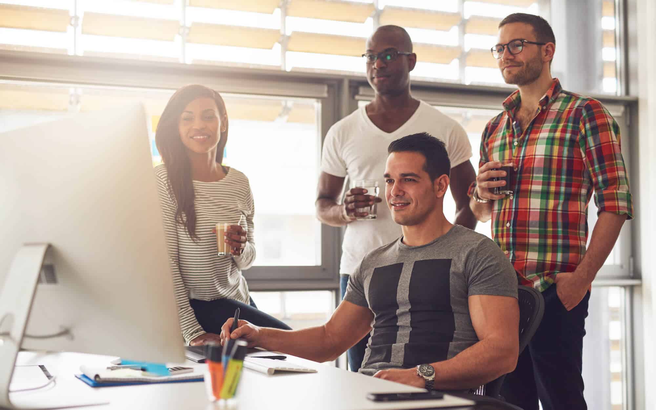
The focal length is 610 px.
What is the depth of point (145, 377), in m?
1.21
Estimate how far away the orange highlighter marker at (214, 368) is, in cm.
93.2
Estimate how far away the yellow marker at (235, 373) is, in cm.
92.6
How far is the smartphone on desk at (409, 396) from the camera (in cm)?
102.0
